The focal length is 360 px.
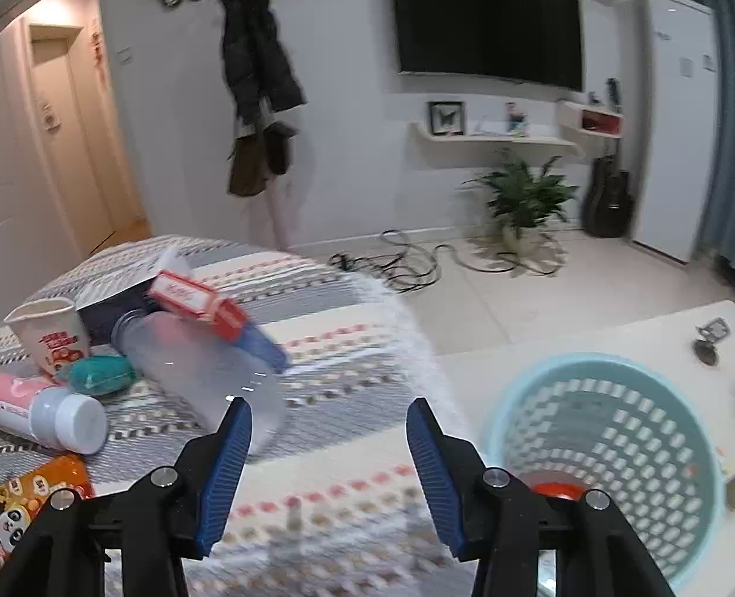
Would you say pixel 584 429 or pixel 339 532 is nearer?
pixel 339 532

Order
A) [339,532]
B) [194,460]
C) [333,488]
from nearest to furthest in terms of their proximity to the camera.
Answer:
[194,460] → [339,532] → [333,488]

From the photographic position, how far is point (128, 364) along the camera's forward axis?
0.220m

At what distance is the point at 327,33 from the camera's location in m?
1.276

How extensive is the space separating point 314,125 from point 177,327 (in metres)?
1.548

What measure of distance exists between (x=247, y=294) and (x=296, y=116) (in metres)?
1.437

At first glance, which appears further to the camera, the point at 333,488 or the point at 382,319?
the point at 382,319

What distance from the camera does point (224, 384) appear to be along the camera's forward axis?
0.578 ft

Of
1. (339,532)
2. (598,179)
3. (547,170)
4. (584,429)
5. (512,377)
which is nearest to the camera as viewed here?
(339,532)

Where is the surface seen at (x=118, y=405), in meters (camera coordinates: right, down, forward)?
(-0.182, 0.077, 0.210)

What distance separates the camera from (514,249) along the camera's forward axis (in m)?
1.731

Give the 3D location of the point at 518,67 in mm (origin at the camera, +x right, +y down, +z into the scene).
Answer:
(767, -1140, 1398)

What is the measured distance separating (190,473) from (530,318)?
1.479m

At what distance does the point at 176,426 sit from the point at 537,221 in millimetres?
1772

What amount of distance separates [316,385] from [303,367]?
0.020 metres

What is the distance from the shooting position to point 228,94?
135.3 cm

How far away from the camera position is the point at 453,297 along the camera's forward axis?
149.8 cm

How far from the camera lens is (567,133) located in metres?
1.670

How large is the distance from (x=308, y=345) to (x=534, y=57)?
190.0 cm

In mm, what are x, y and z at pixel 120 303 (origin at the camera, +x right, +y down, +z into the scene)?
(-186, 1, 227)

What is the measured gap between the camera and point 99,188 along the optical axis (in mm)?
2512

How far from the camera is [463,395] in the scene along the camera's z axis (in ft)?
1.996

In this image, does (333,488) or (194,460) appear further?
(333,488)
